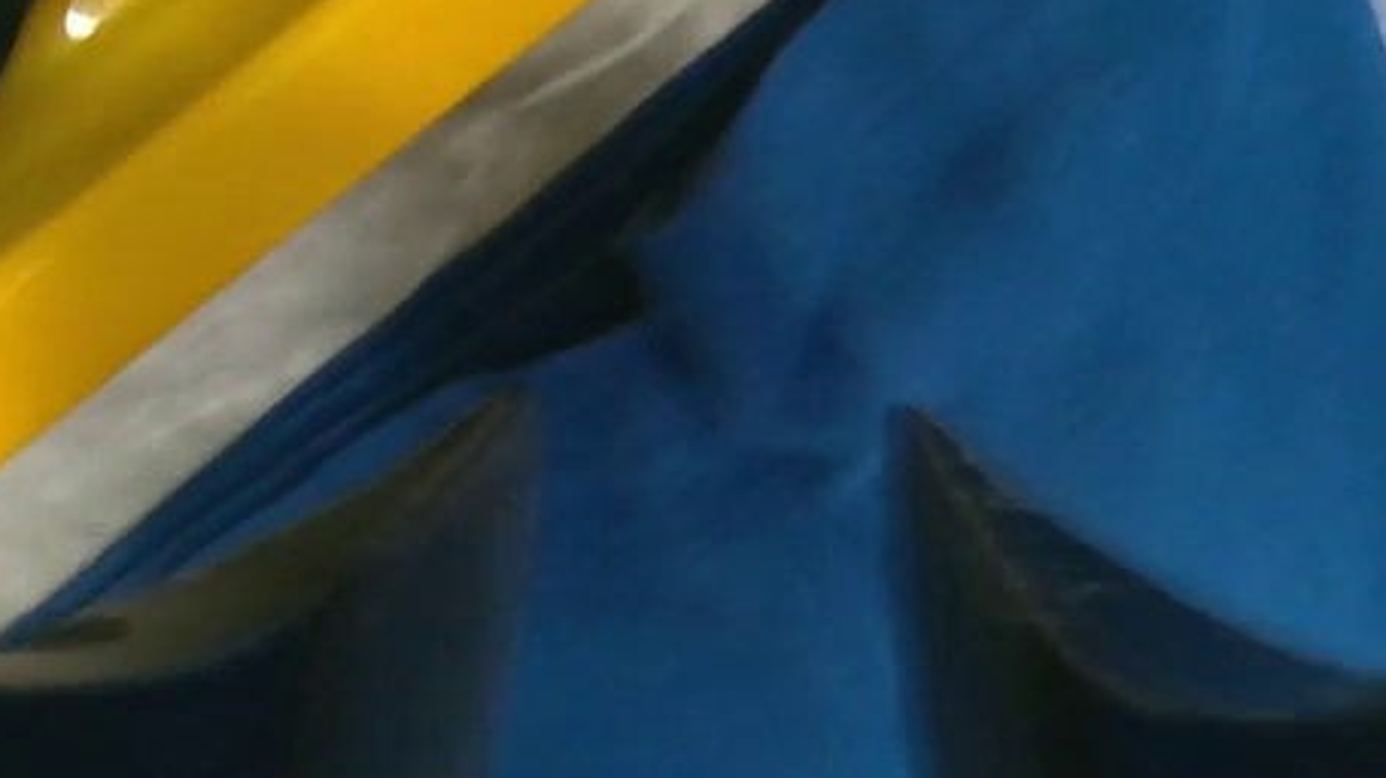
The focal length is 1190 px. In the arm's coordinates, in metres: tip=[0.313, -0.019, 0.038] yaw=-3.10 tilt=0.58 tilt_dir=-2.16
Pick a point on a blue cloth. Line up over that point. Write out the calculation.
Blue cloth: at (1068, 183)
Spot straight below the gripper: (658, 347)
Offset right in the image ~ 0.065 m
Offset up in the image ~ 0.017 m
Image right, in the arm's axes = (cos(yaw), sin(yaw)) = (cos(-3.10), sin(-3.10)) = (-0.999, -0.042)
Image up, in the arm's axes = (-sin(yaw), cos(yaw)) = (0.042, -0.999)
Move = offset right * image right + offset up * image up = 0.065 * (-0.999, -0.042) + 0.017 * (0.042, -0.999) = (-0.064, -0.020) m
Goal = tip + move = (0.313, -0.019) + (-0.064, -0.020) = (0.249, -0.039) m
Length of the move = sqrt((-0.064)**2 + (-0.020)**2) = 0.067 m
Lined up already (within 0.02 m)? 0.067 >= 0.02, so no
